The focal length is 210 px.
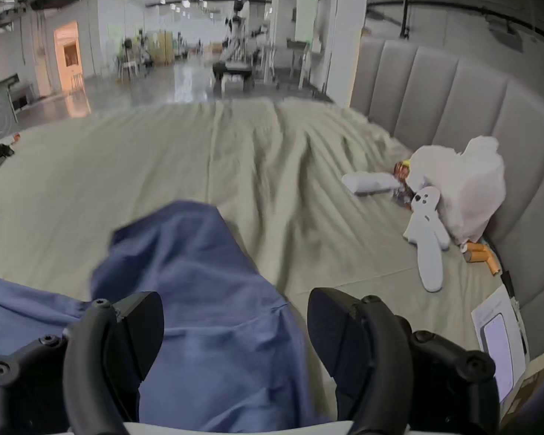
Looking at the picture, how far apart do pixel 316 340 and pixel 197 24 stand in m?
7.021

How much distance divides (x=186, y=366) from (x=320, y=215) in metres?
0.266

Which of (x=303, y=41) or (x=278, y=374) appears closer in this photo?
(x=278, y=374)

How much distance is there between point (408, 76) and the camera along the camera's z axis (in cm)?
46.7

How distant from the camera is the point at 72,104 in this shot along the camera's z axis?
2450 millimetres

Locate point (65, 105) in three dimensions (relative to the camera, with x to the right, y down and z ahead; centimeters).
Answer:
(-421.2, -226.5, 243.9)

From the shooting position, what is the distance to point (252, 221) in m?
0.295

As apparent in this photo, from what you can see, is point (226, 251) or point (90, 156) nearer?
point (226, 251)

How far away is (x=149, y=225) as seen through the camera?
24.7 centimetres

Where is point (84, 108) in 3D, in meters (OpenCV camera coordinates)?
(-3.100, -1.789, 2.220)

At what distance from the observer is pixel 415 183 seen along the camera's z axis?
39.8 centimetres

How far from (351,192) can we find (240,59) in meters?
4.055

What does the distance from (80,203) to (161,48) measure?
6859 mm

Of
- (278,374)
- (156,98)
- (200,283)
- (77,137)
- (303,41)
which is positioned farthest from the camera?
(303,41)

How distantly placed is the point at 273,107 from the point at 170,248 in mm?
636

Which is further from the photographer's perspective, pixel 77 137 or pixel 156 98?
pixel 156 98

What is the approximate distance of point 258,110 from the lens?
25.27 inches

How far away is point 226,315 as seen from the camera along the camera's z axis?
0.197 m

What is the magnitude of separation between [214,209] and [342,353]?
0.238 m

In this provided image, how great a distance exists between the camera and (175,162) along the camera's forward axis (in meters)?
0.381

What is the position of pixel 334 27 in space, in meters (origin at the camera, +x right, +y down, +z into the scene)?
(1.015, -2.621, 2.099)

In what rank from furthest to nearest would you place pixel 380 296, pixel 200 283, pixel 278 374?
pixel 380 296
pixel 200 283
pixel 278 374

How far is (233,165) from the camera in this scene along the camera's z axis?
1.284ft
